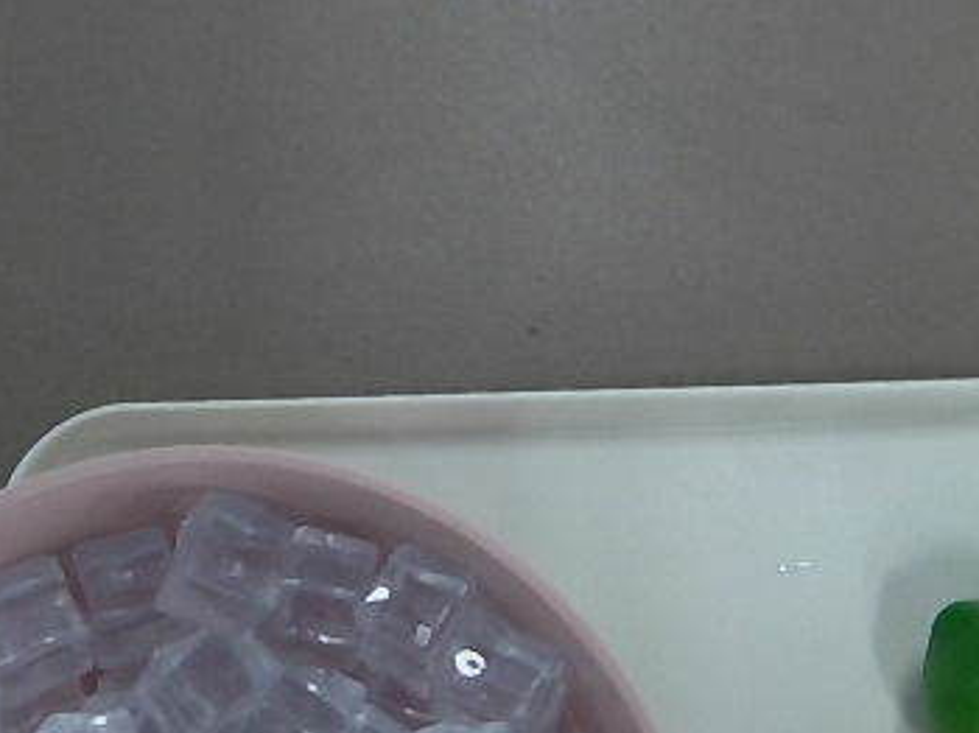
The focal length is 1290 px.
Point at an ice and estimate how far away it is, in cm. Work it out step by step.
Position in the image: (230, 558)
Opposite edges: (208, 625), (249, 503)
Apparent size = √((249 - 208)² + (625 - 503)²) = 129 px
True size ≈ 2.8 cm
Depth = focal length · true size / apparent size = 1290 · 2.8 / 129 = 28.0 cm
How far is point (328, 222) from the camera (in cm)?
38.8
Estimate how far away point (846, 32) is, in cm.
40.5
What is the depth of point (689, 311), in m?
0.379
